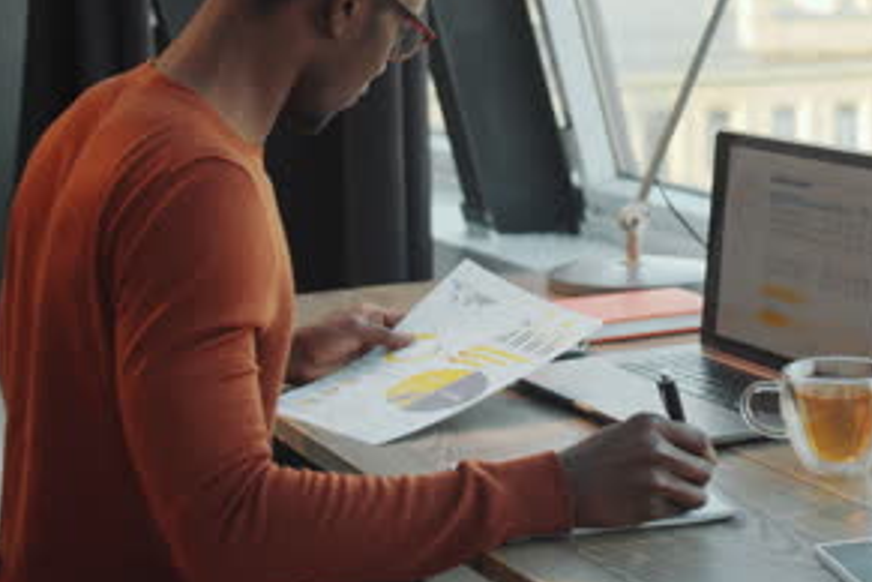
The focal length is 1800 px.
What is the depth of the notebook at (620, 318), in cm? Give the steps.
Edges: (566, 305), (699, 293)
Real size ≈ 17.7 cm
Size in pixels = √((699 - 566)² + (305 - 293)²) = 134 px
Depth = focal length · real size / size in pixels = 1800 · 17.7 / 134 = 237.8 cm
